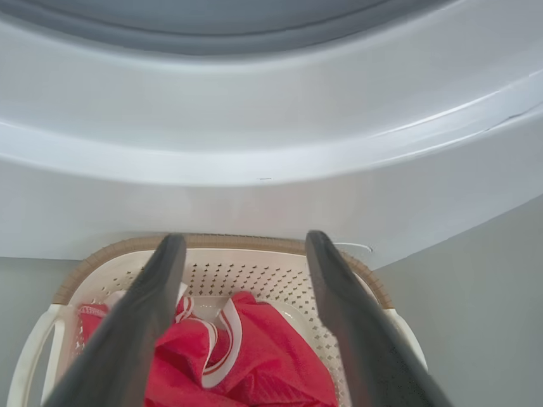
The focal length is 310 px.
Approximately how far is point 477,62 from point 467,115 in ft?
0.089

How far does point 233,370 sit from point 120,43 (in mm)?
250

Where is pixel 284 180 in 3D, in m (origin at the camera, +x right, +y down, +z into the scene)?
(0.008, -0.015, 0.199)

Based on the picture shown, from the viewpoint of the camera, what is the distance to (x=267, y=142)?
0.624ft

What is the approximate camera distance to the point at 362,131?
0.182 metres

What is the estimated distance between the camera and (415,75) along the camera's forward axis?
154 millimetres

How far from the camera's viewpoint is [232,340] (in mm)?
273

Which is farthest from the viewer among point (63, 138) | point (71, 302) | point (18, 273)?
point (18, 273)

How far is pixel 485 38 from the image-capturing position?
0.450 feet

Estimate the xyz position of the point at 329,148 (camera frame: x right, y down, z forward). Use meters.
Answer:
(0.036, -0.034, 0.190)

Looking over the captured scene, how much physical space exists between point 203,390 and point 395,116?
0.247 metres

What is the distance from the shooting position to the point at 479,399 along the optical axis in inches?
17.84

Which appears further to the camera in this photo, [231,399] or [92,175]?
[231,399]

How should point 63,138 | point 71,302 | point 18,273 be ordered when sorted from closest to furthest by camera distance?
1. point 63,138
2. point 71,302
3. point 18,273

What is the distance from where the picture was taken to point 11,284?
0.316 meters

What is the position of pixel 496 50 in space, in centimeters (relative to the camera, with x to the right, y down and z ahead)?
(10.4, -7.1, 14.2)

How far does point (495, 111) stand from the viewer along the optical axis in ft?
0.521

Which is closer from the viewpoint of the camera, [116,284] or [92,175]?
[92,175]

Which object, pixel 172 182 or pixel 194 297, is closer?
pixel 172 182

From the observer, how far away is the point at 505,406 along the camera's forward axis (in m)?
0.462

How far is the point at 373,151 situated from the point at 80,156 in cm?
17.7

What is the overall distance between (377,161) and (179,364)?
0.220 m

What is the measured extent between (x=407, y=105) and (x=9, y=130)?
0.220 metres
